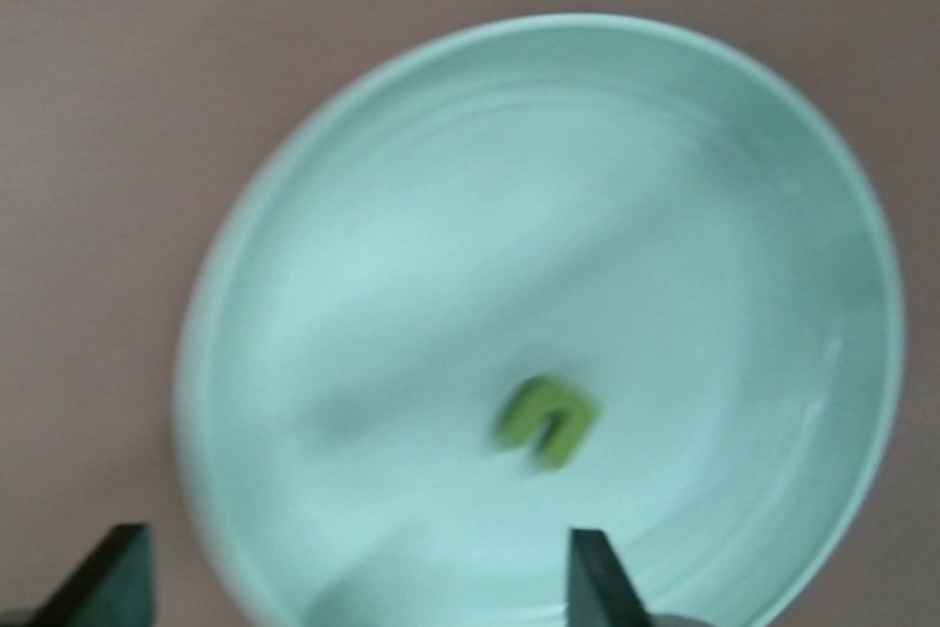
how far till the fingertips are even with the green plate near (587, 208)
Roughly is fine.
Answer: About 5 cm
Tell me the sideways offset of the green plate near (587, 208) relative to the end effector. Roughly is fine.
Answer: 6 cm right
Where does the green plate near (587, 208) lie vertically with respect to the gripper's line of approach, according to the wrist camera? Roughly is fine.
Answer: 7 cm up
